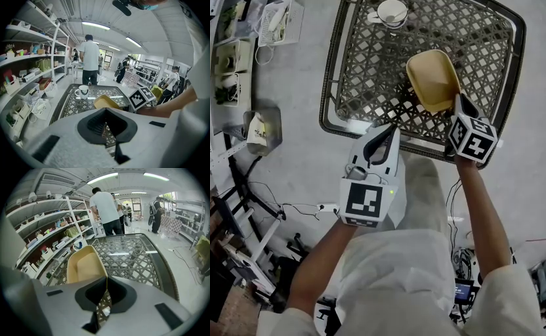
> Which has more distance from the camera: the container near (86, 266) or the spot at (70, 218)? Use a full sentence.
Between the spot at (70, 218) and the container near (86, 266), the one lying at greater depth is the spot at (70, 218).
> Tell which is farther away: the spot at (66, 231) or the spot at (117, 240). Use a full sentence.
Between the spot at (66, 231) and the spot at (117, 240), the one lying at greater depth is the spot at (66, 231).
> Could you estimate how far the spot at (95, 264) is from the camera in meters? Use a full sentence.
From the lens, the spot at (95, 264) is about 0.152 meters away.
> dist the spot at (86, 275) to the container near (86, 266) in meters? Use a full sentence.
The straight-line distance between the spot at (86, 275) and the container near (86, 266) is 0.030 meters.
